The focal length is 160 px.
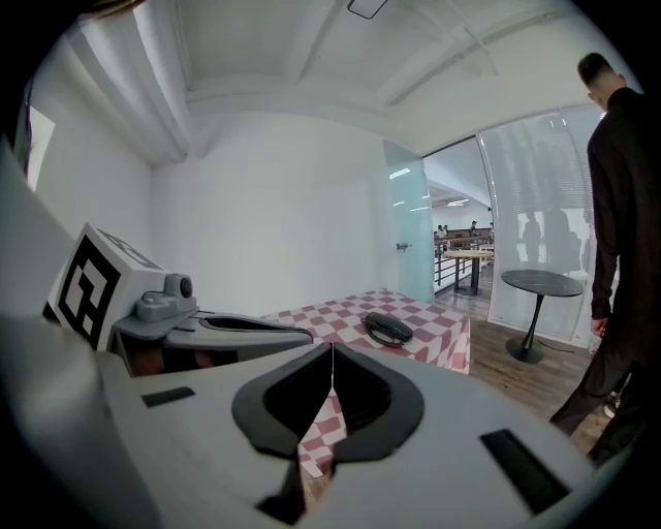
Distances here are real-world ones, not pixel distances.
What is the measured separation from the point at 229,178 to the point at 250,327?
1466 mm

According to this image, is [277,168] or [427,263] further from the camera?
[427,263]

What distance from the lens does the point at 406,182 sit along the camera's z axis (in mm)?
1809

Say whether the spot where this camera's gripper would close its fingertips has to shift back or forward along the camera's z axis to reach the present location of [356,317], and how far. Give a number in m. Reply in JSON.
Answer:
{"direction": "forward", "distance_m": 0.591}

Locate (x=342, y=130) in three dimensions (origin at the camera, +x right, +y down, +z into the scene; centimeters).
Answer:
(12.8, -151.9, 144.2)

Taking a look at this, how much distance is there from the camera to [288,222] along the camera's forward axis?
132.7 centimetres

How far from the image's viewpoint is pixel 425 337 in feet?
1.528

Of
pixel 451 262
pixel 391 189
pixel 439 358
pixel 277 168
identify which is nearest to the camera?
pixel 439 358

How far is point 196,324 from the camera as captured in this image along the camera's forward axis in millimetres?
91

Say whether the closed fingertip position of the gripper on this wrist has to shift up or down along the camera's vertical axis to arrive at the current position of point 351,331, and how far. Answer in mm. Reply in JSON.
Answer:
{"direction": "down", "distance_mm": 211}

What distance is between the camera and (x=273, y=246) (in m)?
1.293

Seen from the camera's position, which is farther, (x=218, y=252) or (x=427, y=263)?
(x=427, y=263)

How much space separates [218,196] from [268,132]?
30.21 inches

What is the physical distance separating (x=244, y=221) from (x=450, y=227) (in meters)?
3.987

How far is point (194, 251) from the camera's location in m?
1.028

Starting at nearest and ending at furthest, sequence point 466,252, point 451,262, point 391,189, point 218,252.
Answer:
point 218,252, point 391,189, point 466,252, point 451,262

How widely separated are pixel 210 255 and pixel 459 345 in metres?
1.691

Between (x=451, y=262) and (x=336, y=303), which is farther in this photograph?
(x=451, y=262)

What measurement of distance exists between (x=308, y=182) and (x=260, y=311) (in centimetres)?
125.8

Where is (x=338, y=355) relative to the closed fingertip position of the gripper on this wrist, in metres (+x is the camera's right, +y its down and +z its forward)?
(0.012, 0.006, -0.015)

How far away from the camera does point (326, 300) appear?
152.6 cm

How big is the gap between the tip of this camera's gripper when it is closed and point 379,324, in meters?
0.500

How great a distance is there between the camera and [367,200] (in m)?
1.633

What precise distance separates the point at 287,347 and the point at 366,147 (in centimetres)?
211.8

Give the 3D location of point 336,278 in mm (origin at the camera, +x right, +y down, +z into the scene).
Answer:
(51, 138, 1558)

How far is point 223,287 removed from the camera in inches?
45.06

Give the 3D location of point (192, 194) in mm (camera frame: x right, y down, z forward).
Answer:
(-1143, -579, 972)
